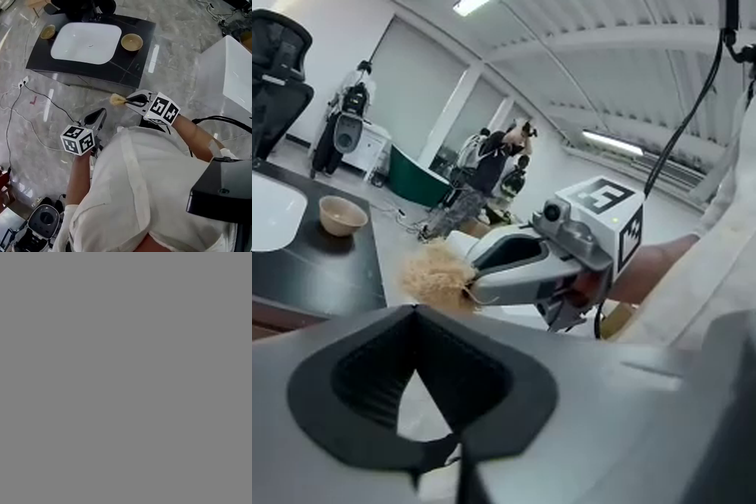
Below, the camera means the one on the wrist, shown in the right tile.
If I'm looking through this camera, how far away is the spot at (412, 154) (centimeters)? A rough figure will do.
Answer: 341cm
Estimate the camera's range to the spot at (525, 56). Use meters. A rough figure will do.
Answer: 2.70m
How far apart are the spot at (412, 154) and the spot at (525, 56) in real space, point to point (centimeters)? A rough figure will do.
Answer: 251cm
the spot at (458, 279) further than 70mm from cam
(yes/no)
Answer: yes
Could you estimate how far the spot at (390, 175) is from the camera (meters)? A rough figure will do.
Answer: 2.93m
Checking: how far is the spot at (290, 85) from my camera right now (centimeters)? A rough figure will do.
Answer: 37cm
